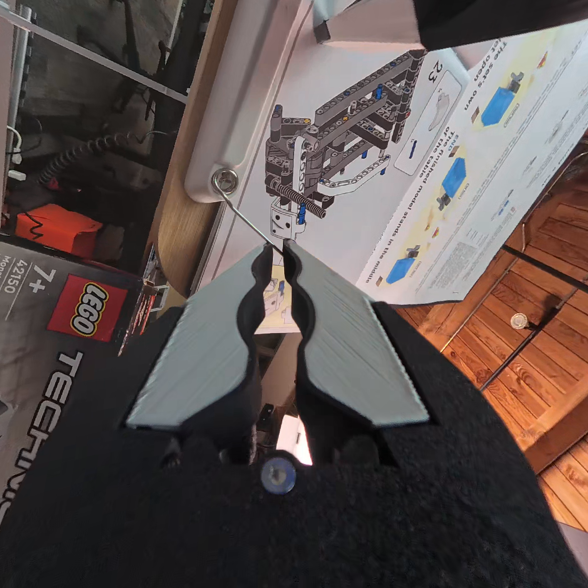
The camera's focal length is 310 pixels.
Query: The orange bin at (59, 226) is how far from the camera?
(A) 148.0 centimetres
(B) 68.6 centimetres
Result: (A) 148.0 centimetres
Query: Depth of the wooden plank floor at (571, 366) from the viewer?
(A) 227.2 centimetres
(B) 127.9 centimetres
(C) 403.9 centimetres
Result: (A) 227.2 centimetres
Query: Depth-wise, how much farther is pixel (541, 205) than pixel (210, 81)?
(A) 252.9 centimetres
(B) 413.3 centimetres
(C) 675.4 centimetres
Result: (A) 252.9 centimetres
